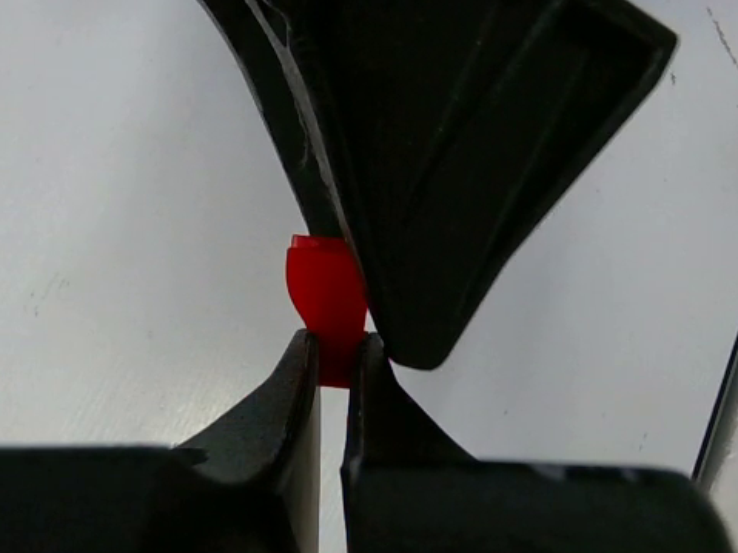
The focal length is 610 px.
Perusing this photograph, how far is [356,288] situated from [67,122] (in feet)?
0.98

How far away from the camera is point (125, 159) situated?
1.166ft

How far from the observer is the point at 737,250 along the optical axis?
1.221 ft

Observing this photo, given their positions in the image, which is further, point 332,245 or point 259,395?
point 332,245

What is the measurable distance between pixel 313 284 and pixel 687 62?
1.190ft

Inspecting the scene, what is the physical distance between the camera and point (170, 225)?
352 mm

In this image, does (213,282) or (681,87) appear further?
(681,87)

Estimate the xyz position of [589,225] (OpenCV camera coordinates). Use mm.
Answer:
(134, -31, 368)

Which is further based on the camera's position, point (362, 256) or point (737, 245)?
point (737, 245)

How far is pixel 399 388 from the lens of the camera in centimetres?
10.6

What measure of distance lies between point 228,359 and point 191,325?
0.095ft

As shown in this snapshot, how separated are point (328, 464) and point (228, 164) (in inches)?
12.22

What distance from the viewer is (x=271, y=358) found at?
0.34 metres

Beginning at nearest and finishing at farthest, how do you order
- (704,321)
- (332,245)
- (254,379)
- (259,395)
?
(259,395), (332,245), (254,379), (704,321)

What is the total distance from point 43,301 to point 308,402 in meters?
0.30

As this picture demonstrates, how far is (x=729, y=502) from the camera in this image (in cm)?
34.5

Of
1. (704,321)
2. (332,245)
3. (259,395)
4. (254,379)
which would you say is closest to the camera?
(259,395)

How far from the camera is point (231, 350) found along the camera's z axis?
34.4 cm

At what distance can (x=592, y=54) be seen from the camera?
0.345ft

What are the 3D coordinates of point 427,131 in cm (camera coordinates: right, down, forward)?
(1.0, -2.6, 10.7)

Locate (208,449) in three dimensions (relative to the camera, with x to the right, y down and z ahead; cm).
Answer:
(-2.1, 2.2, 7.8)

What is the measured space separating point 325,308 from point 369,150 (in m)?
0.04

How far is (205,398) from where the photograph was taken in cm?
33.9
